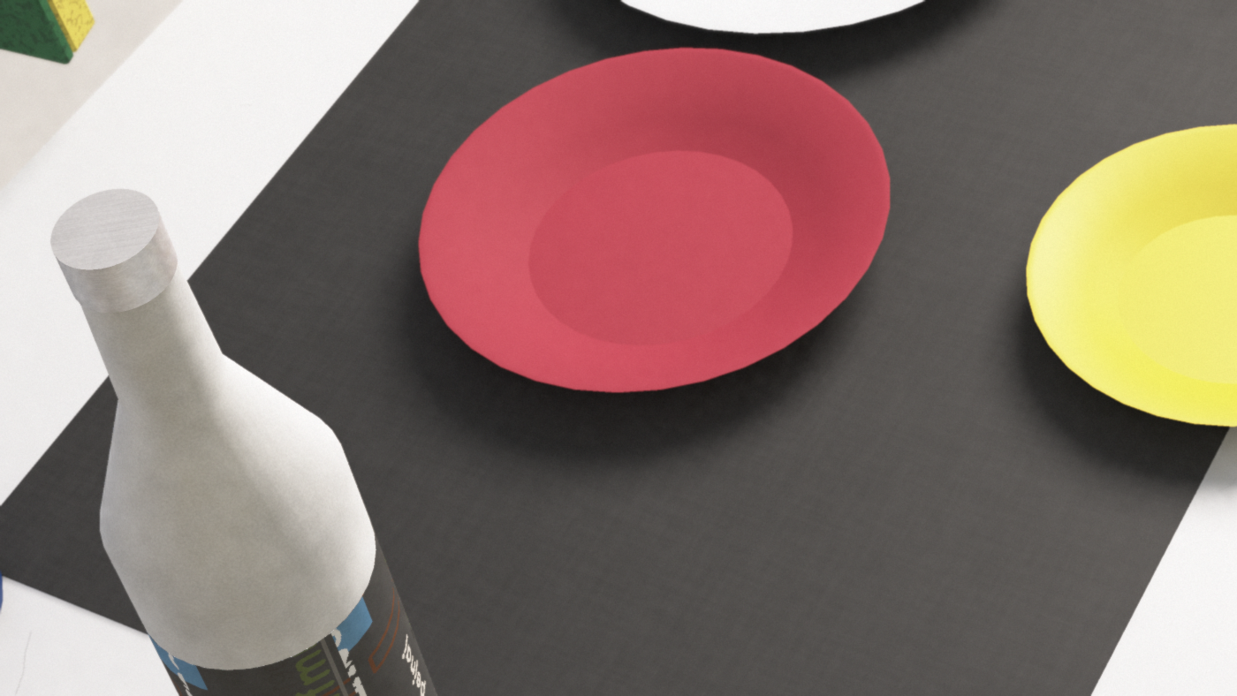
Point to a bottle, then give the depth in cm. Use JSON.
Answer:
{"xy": [225, 491], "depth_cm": 77.4}

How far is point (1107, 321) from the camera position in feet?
3.394

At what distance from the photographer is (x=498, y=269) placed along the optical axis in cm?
110.5

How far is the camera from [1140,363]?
101.8 centimetres

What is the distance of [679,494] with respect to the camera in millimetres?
1023

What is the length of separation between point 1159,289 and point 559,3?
32.2cm

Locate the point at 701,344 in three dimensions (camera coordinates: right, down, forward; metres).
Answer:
(0.032, -0.001, 1.061)

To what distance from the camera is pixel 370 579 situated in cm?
82.8

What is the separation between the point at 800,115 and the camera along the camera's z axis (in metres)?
1.123

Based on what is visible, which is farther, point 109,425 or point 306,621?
point 109,425

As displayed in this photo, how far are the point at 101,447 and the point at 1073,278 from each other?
0.390 m

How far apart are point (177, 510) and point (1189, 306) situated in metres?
0.436

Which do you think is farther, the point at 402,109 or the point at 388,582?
the point at 402,109

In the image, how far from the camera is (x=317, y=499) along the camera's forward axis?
0.793 m

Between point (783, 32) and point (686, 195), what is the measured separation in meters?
0.107

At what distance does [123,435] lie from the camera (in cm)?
77.4

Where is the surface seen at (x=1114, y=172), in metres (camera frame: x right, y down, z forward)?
(0.195, -0.069, 1.070)

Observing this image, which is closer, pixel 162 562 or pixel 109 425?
pixel 162 562
